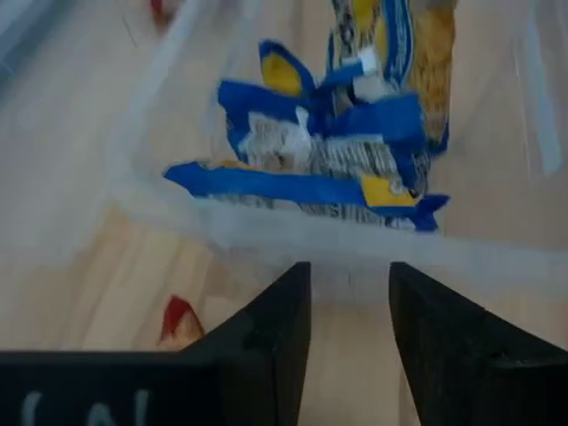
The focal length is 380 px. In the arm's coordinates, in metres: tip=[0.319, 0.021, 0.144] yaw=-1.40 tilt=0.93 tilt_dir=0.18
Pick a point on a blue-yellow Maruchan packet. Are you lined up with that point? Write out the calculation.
Blue-yellow Maruchan packet: at (373, 201)
Going straight down, the gripper lands at: (343, 381)
Error right in the picture ~ 0.009 m
Error up in the picture ~ 0.039 m
Picture right, in the arm's axes = (cos(yaw), sin(yaw)) = (cos(-1.40), sin(-1.40)) = (0.170, -0.985)
Picture up, in the arm's axes = (-sin(yaw), cos(yaw)) = (0.985, 0.170)
Move = error right * picture right + error up * picture up = 0.009 * (0.170, -0.985) + 0.039 * (0.985, 0.170) = (0.040, -0.002) m
Target = tip + move = (0.319, 0.021) + (0.040, -0.002) = (0.359, 0.019) m
Length of the move = sqrt(0.040**2 + (-0.002)**2) = 0.040 m
Lined up (within 0.02 m)? 0.040 >= 0.02, so no
